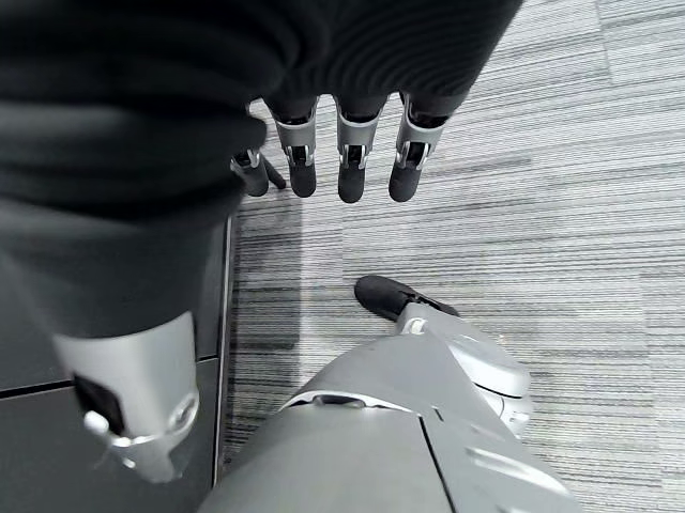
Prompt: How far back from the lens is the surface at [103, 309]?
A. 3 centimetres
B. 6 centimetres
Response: B

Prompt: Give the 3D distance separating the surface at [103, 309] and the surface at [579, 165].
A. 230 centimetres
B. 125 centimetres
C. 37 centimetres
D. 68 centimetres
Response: D

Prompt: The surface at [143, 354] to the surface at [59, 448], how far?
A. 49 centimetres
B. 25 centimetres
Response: B

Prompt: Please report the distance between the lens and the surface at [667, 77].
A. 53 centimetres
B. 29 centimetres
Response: A

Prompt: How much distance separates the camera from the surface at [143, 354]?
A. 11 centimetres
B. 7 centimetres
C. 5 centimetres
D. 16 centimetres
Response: B

